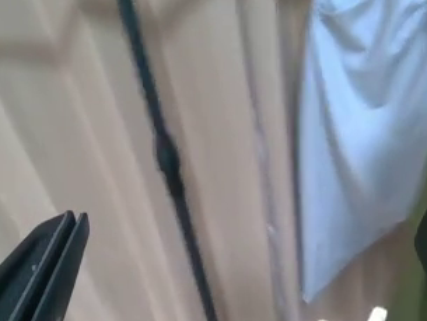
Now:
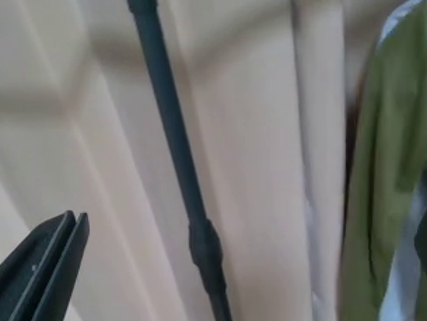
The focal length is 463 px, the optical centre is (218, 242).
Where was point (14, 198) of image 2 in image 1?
[18, 130]
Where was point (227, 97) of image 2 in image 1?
[189, 49]
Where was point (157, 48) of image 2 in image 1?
out of view
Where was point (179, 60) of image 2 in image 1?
[151, 17]
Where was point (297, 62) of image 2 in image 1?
[242, 18]
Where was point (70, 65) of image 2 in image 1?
[62, 19]
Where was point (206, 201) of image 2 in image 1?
[176, 141]
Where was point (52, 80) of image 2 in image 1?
[48, 32]
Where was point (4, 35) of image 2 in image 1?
out of view
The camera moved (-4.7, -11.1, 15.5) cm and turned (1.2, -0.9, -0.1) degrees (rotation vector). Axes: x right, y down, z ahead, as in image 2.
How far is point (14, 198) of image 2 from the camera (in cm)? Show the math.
Same point in image 1: (18, 130)
Lens distortion: small
With the camera's turn undone = (18, 130) rotated by (-1.2, 0.9, 0.1) degrees = (28, 141)
Disparity in y = 141 - 198 = -57 px
Pixels from centre = 141 - 242 = -101 px
Depth = (focal length * move down - pixels from centre * move ahead) / disparity = (463 * (-11.1) - (-101) * 15.5) / (-57) = (-5139.3 - (-1565.5)) / (-57) = -3573.8 / (-57) = 62.7 cm
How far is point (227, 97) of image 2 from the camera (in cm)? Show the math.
Same point in image 1: (189, 49)
Lens distortion: small
With the camera's turn undone = (189, 49) rotated by (-1.2, 0.9, 0.1) degrees = (197, 60)
Disparity in y = 60 - 97 = -37 px
Pixels from centre = 60 - 242 = -182 px
Depth = (focal length * move down - pixels from centre * move ahead) / disparity = (463 * (-11.1) - (-182) * 15.5) / (-37) = (-5139.3 - (-2821)) / (-37) = -2318.3 / (-37) = 62.7 cm
